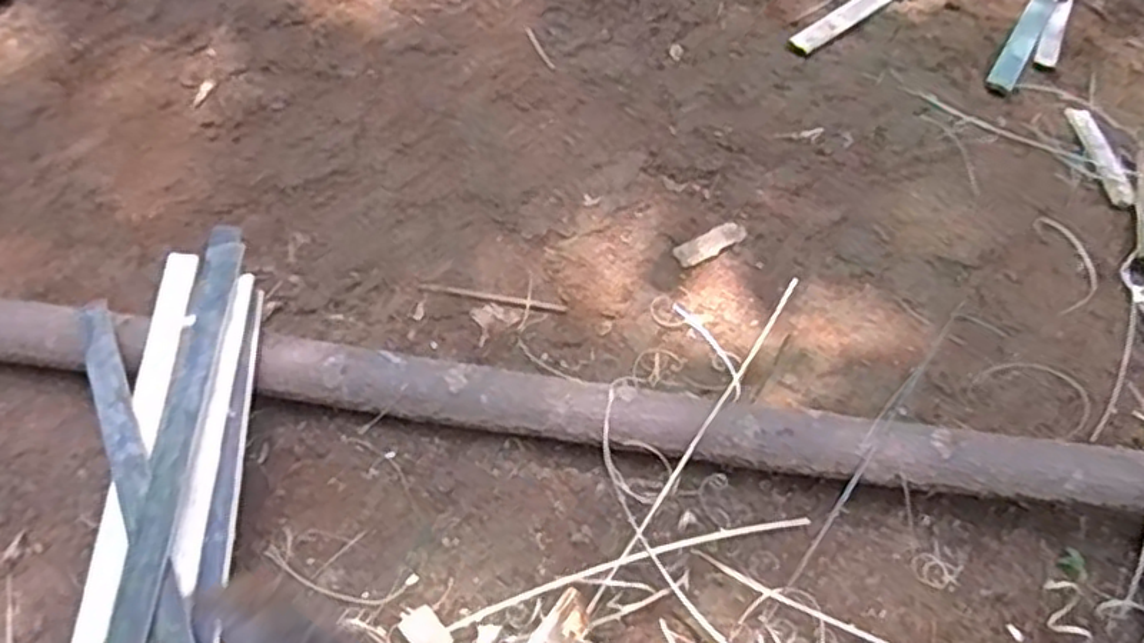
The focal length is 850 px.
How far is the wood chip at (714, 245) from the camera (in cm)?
93.4
